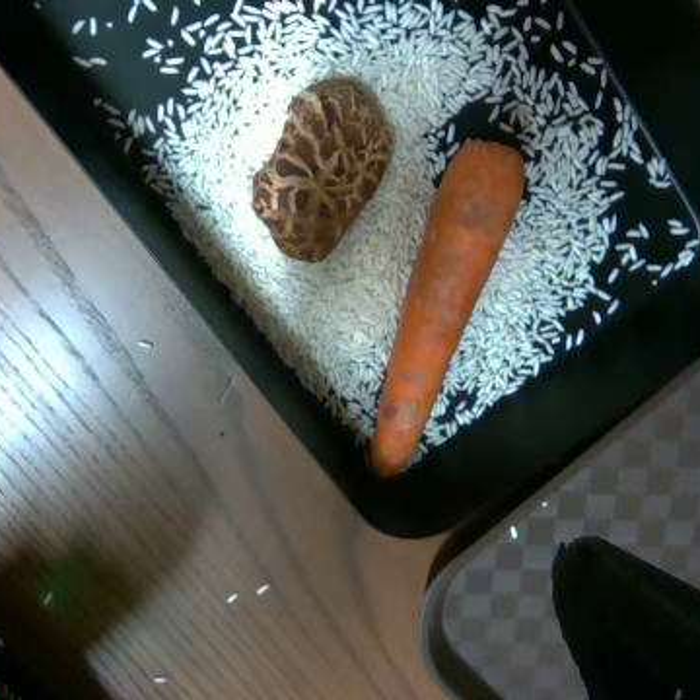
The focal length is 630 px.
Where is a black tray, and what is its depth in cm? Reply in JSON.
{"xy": [481, 473], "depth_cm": 26.1}
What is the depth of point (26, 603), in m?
0.289
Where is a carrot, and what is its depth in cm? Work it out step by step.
Pixel: (481, 185)
Edges: (386, 475), (496, 145)
Size in pixels = sqrt((496 - 386)^2 + (475 - 145)^2) = 348 px
Real size: about 13.4 cm
Depth = focal length * real size / size in pixels = 630 * 13.4 / 348 = 24.3 cm
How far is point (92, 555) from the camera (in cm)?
28.3
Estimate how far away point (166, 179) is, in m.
0.245
